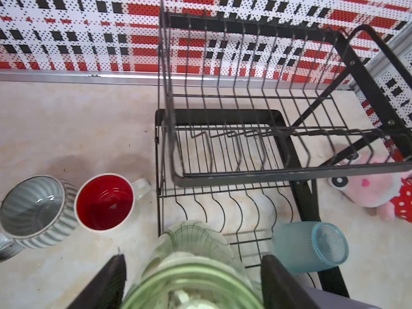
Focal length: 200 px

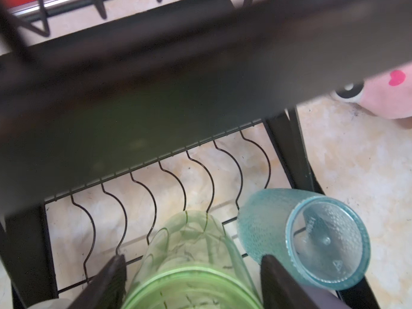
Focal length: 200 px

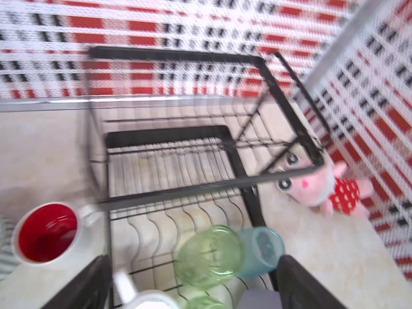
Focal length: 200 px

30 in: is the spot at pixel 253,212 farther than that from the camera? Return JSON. {"value": false}
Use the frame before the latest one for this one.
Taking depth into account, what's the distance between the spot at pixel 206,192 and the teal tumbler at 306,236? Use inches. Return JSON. {"value_in": 4.7}
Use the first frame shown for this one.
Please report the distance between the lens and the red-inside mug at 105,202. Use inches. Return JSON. {"value_in": 13.5}
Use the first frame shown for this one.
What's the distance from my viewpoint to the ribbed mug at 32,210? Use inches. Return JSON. {"value_in": 12.1}
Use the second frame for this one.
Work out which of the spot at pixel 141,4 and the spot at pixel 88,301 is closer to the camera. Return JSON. {"value": "spot at pixel 88,301"}
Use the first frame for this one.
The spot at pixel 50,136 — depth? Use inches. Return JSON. {"value_in": 15.3}
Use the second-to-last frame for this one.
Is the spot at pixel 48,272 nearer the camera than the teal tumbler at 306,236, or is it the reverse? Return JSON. {"value": "teal tumbler at 306,236"}
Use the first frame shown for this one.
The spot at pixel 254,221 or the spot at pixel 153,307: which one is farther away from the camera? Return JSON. {"value": "spot at pixel 254,221"}
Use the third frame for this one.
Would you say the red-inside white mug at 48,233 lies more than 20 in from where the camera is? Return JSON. {"value": false}
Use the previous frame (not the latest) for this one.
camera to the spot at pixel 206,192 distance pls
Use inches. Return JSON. {"value_in": 9.4}
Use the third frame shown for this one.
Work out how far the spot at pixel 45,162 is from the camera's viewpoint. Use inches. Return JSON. {"value_in": 15.5}
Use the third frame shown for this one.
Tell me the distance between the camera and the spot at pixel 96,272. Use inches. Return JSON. {"value_in": 3.2}
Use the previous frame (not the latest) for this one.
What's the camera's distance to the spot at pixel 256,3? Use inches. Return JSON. {"value_in": 3.0}
